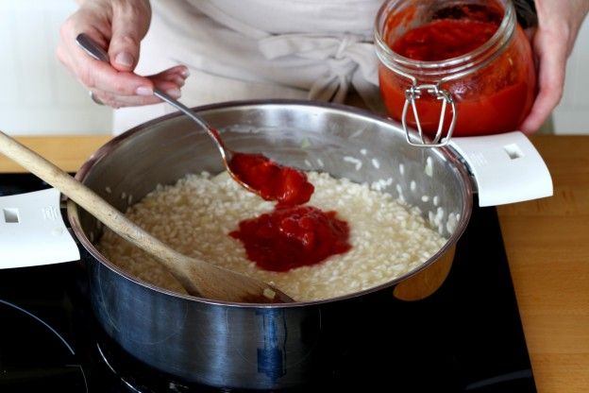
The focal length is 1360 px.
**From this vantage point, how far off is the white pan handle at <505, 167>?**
Around 83 centimeters.

